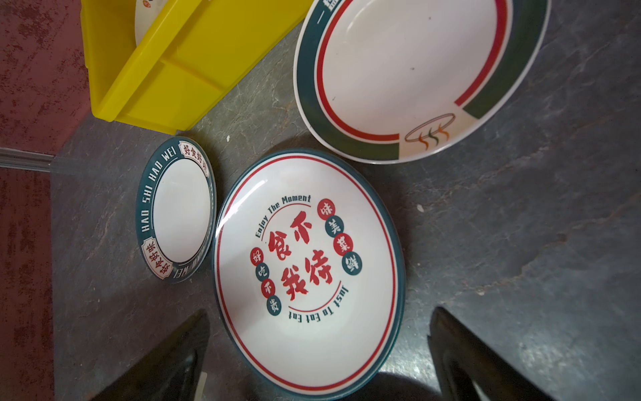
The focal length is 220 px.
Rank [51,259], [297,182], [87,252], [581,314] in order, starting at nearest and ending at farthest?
[581,314], [297,182], [87,252], [51,259]

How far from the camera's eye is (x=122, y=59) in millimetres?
283

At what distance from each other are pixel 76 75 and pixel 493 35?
71.2 centimetres

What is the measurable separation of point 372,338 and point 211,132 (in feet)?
0.932

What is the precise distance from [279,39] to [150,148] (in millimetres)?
279

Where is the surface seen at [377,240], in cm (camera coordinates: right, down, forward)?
(4.6, 3.1, 16.8)

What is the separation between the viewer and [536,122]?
0.144 m

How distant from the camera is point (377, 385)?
0.177 metres

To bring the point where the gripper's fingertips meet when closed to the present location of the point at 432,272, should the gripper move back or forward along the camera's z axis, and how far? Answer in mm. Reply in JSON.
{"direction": "forward", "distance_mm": 70}

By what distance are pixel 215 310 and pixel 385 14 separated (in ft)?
1.098

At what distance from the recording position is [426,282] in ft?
0.545

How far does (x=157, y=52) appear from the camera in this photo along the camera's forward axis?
19.8cm

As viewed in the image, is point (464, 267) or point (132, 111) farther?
point (132, 111)

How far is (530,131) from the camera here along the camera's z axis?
145 mm

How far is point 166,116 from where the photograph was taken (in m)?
0.276

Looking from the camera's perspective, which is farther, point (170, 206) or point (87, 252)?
point (87, 252)

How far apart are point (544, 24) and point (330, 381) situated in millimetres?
265

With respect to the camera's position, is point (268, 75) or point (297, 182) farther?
point (268, 75)

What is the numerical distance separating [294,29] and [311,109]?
10.0 cm

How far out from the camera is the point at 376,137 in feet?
0.596

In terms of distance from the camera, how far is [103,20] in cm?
28.2

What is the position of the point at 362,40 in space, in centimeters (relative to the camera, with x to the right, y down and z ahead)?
(4.0, -12.8, 19.7)

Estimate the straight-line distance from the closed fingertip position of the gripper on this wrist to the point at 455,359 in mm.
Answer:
51

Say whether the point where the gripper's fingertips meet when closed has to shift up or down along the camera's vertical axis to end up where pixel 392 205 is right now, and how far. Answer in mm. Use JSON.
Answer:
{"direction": "up", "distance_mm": 44}

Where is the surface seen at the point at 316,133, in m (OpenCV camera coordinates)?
(0.000, -0.051, 0.197)

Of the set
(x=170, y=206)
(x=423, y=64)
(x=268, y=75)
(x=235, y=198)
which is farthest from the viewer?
(x=170, y=206)

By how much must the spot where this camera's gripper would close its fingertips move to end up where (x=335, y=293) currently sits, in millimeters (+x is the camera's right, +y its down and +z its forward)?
(16, 27, 97)
